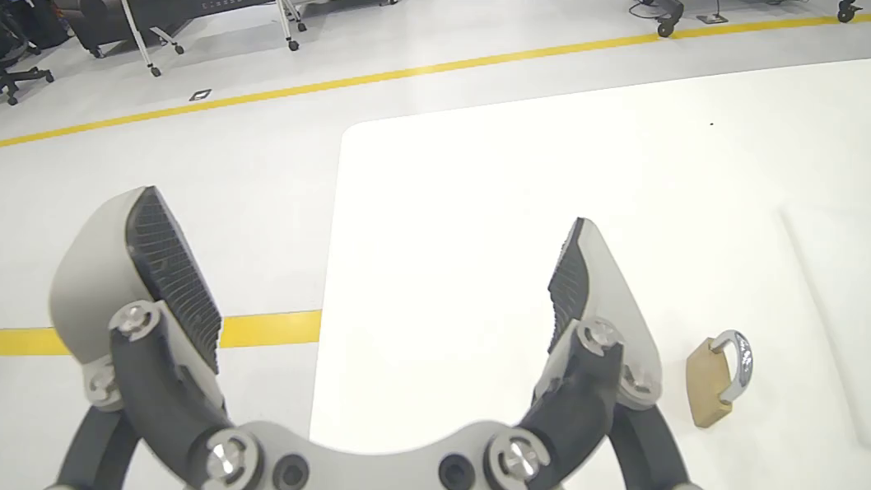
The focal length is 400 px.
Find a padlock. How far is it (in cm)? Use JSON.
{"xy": [714, 382], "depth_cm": 21.8}
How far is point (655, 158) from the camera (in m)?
0.389
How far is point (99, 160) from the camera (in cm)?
212.3
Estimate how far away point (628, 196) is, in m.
0.363
